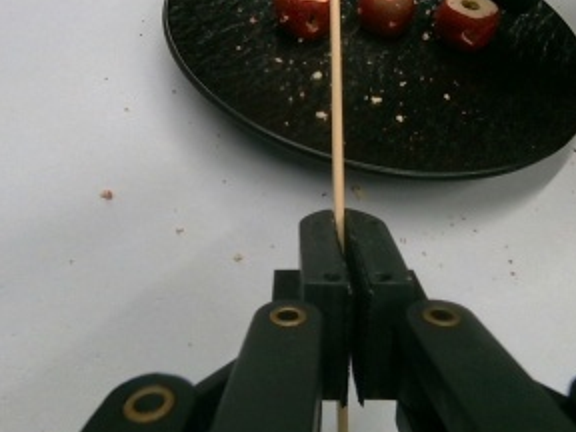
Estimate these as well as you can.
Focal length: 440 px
**Work out how far the point at (441, 81) is from the camera's viewpoint.
a: 6.2 centimeters
b: 11.5 centimeters
c: 21.2 centimeters**
c

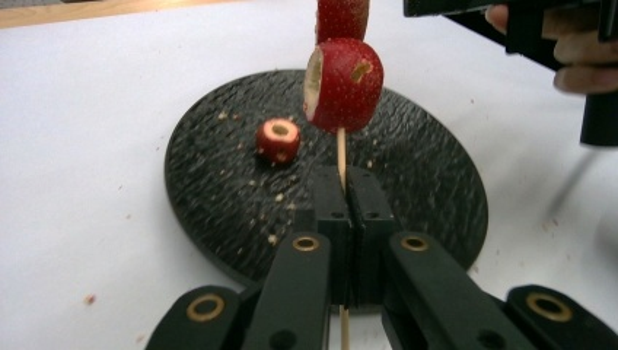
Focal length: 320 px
**Work out how far the single black round plate at (219, 203) is from the camera's viewpoint.
a: 185.0 centimeters
b: 84.9 centimeters
c: 17.9 centimeters
d: 39.0 centimeters**
c

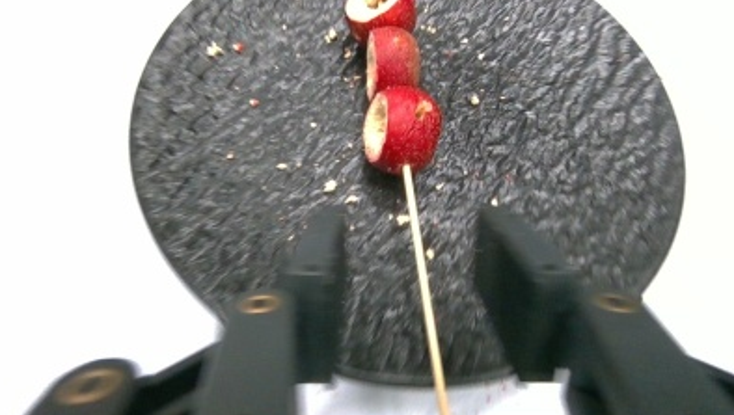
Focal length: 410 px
**Work out how far the point at (567, 159) is from the camera's viewpoint.
a: 26.3 centimeters
b: 5.8 centimeters
c: 15.9 centimeters
d: 9.6 centimeters**
c

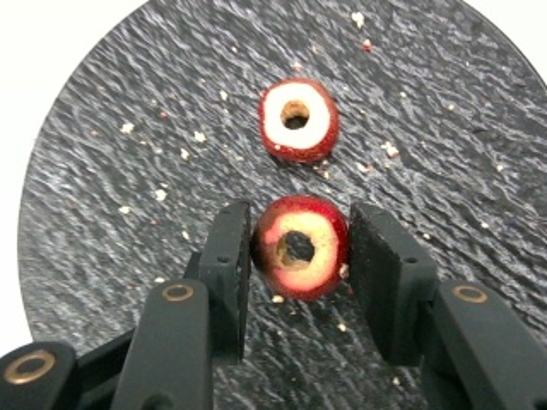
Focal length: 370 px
**Work out how far the point at (64, 164) is from the camera's viewpoint.
a: 50.6 centimeters
b: 15.6 centimeters
c: 28.1 centimeters**
b

